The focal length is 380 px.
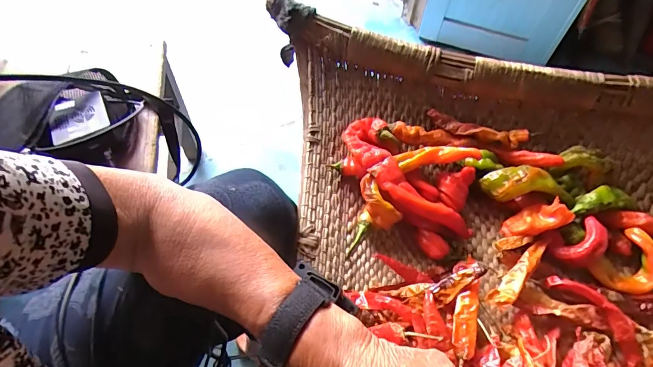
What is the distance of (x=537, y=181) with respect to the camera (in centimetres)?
41.4

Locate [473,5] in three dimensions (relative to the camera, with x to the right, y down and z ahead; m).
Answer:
(0.381, -0.463, 0.996)

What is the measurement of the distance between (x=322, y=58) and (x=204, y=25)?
0.290m

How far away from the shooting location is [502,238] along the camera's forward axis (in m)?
0.412

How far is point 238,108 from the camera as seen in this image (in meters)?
0.988

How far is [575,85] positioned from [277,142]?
0.792 m

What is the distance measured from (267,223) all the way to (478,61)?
0.973 feet

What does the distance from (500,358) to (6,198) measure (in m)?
0.372

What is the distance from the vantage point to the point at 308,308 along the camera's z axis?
0.269m

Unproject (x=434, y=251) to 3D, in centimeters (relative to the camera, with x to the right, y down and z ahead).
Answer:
(11.4, 7.1, 40.4)

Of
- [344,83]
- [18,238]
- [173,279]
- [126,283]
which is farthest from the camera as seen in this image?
[344,83]

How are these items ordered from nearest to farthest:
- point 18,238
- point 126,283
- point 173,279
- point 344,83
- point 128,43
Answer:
1. point 18,238
2. point 173,279
3. point 126,283
4. point 344,83
5. point 128,43

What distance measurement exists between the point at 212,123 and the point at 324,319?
2.953ft

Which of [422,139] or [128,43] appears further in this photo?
[128,43]

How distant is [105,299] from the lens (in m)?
0.337

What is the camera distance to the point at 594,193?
16.60 inches

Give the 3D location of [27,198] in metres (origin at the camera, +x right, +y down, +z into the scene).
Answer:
(-0.170, 0.009, 0.218)

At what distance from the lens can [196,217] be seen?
29.4 centimetres

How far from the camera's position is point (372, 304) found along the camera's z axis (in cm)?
37.5

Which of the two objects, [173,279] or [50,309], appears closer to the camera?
[173,279]

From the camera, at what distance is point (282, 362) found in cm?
26.0

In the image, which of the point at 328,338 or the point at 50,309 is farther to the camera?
the point at 50,309

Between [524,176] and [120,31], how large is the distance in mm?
664
